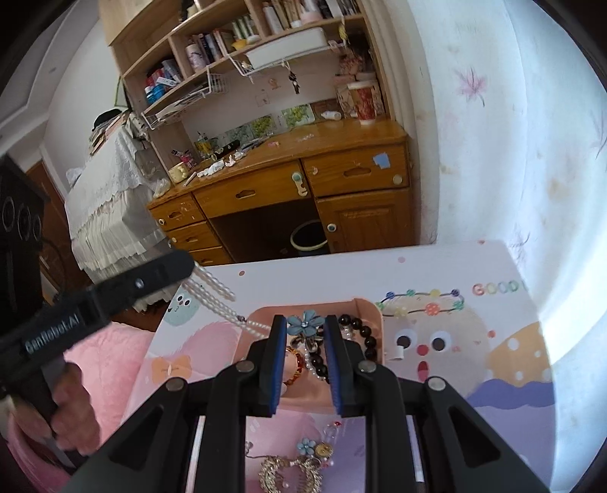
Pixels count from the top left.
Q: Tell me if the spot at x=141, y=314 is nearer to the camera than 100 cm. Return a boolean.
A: False
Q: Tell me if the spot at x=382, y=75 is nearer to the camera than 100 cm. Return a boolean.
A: True
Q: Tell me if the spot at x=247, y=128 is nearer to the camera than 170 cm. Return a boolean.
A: True
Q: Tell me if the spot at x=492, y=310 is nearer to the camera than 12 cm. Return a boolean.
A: False
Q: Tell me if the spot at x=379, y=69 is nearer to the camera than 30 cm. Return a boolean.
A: False
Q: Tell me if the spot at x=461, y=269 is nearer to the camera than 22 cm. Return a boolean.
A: False
